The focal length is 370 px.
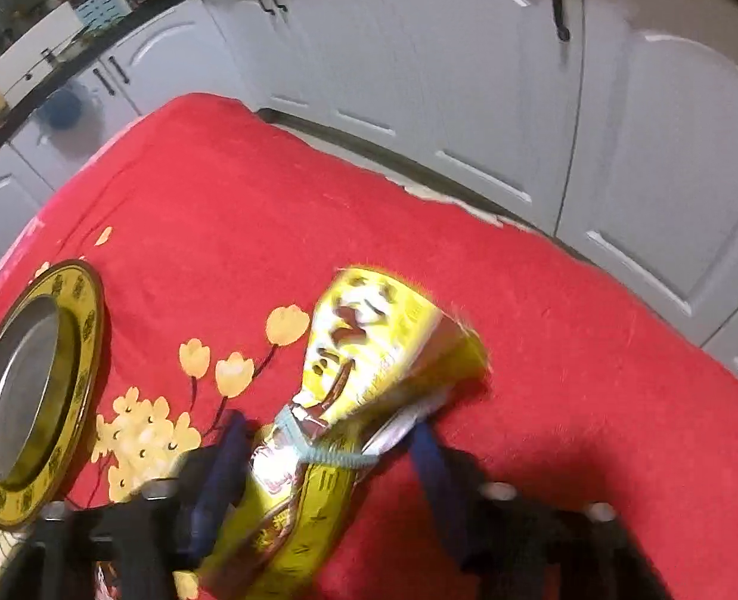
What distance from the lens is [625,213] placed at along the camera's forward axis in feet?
1.661

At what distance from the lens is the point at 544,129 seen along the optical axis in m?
0.530

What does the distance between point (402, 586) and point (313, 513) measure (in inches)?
1.56

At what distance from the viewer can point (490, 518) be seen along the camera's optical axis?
6.8 centimetres

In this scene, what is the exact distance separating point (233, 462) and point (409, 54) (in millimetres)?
775

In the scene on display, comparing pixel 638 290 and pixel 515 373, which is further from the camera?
pixel 638 290

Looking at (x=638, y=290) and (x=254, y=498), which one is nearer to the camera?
(x=254, y=498)

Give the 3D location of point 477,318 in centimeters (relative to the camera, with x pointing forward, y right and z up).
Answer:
(12.5, 3.8, -0.6)

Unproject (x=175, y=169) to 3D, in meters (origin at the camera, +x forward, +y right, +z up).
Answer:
(0.225, -0.136, 0.097)

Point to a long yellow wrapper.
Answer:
(360, 343)

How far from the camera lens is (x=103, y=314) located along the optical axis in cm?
16.2

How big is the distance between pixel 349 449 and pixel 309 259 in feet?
0.282

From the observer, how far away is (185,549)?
0.056m

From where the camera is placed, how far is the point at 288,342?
5.25 inches

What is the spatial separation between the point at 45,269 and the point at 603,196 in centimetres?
75.8

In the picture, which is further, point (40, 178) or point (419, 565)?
point (40, 178)

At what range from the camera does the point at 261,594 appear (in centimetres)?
7.9

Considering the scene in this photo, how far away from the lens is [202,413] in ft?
0.410
